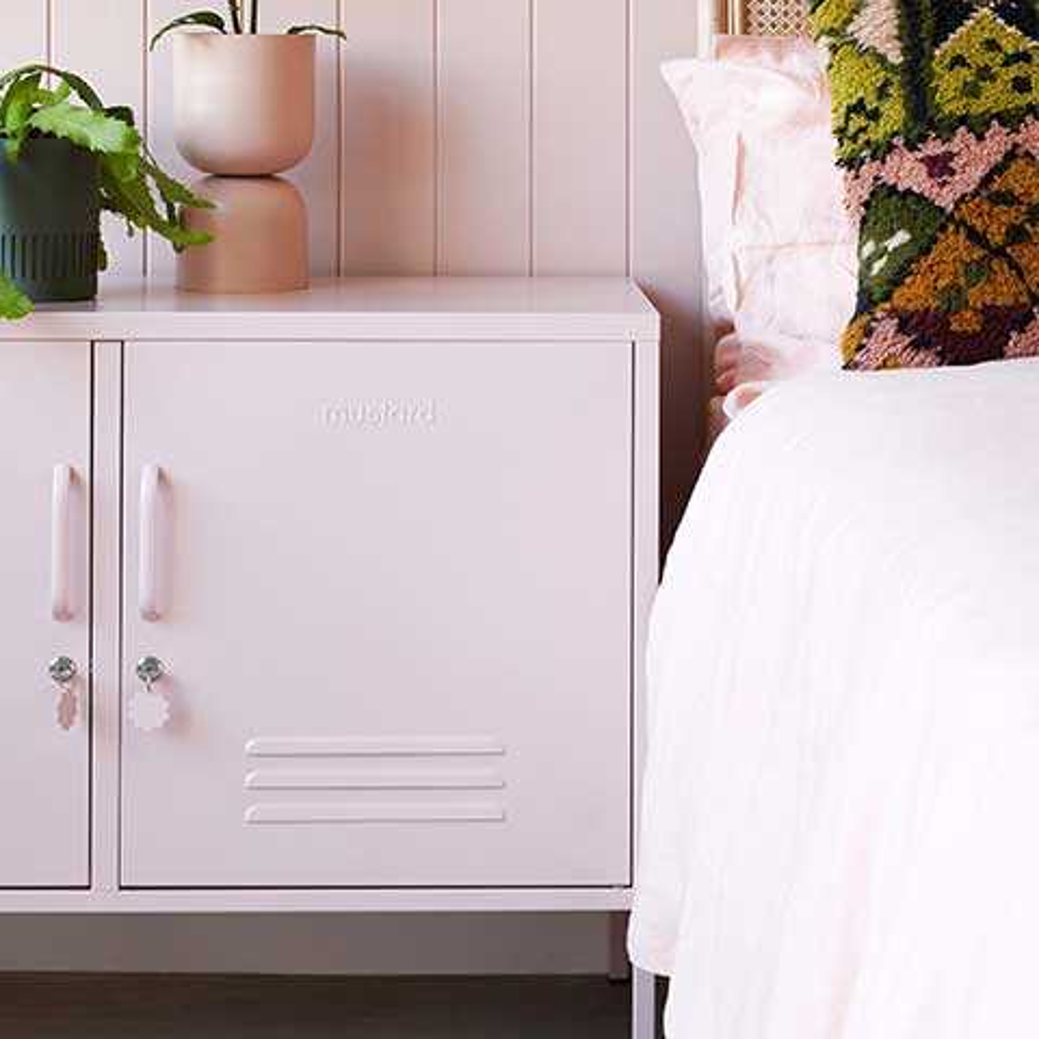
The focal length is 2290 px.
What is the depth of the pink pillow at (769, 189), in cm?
222.1
